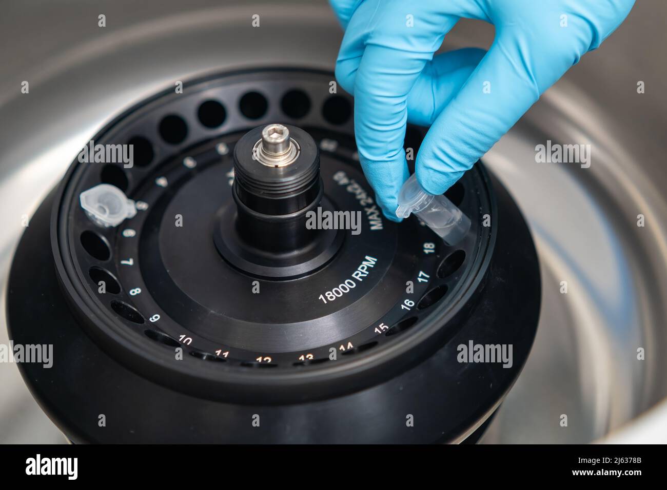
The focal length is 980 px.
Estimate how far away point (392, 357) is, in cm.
29.8
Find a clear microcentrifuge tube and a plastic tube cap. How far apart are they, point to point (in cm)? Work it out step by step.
Clear microcentrifuge tube: pixel (433, 211), depth: about 35.0 cm
Plastic tube cap: pixel (106, 205), depth: about 35.5 cm
Offset in the image plane: about 11.8 cm
Depth offset = 35.5 - 35.0 = 0.5 cm
Total distance = sqrt(offset in the image plane^2 + depth offset^2) = sqrt(11.8^2 + 0.5^2) = 11.8 cm
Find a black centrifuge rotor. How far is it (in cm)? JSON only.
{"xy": [284, 305], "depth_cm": 33.4}
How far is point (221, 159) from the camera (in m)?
0.390
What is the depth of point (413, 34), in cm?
32.9
